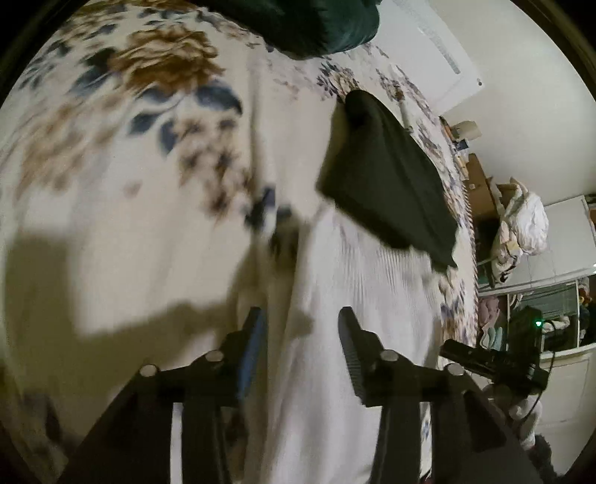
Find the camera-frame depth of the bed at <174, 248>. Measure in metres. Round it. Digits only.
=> 0.14
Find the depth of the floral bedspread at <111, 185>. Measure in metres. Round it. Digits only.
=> 0.12
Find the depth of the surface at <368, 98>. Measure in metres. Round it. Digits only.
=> 0.30
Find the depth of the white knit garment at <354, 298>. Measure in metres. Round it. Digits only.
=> 0.23
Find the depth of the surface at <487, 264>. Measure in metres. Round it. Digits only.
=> 1.39
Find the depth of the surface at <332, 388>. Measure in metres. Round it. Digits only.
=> 0.18
